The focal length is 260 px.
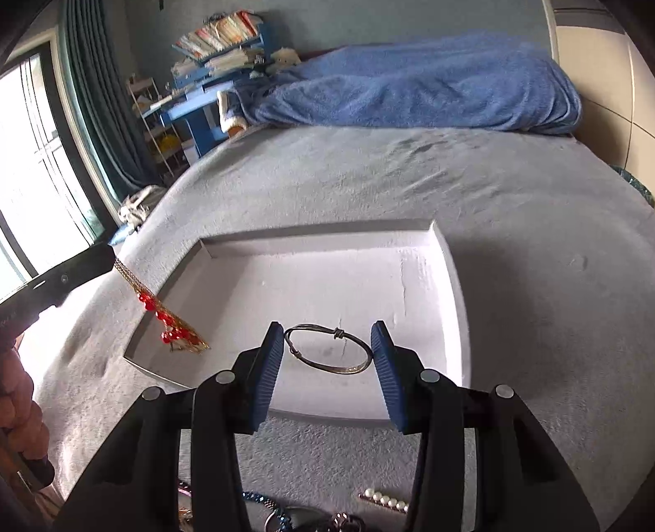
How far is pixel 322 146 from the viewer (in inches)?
23.98

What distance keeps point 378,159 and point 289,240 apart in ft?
0.987

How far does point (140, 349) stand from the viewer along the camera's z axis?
0.661ft

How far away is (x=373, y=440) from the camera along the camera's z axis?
0.141 meters

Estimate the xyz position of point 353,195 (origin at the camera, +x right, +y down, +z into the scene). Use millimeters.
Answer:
(40, -109, 386)

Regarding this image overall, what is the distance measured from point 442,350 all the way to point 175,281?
0.956 ft

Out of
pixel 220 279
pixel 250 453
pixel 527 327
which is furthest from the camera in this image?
pixel 220 279

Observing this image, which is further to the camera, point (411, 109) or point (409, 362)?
point (411, 109)

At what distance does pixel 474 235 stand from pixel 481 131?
558mm

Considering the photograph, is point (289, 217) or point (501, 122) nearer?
point (289, 217)

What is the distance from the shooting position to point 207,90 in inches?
42.38

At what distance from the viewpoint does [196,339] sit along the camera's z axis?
21.6 centimetres

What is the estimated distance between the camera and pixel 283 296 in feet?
0.836

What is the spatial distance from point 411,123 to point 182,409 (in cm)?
88.5

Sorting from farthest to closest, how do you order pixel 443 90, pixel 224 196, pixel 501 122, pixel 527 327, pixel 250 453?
1. pixel 443 90
2. pixel 501 122
3. pixel 224 196
4. pixel 527 327
5. pixel 250 453

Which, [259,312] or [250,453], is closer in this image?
[250,453]

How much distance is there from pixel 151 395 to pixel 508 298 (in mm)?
267

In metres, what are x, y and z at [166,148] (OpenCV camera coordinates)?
(-1.331, -0.977, 1.654)

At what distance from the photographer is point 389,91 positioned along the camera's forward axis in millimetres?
684

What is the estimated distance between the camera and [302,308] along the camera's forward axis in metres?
0.238

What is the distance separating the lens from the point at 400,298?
223 mm

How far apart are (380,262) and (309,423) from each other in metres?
0.169

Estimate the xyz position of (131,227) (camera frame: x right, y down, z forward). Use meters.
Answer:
(-1.225, -0.245, 1.243)
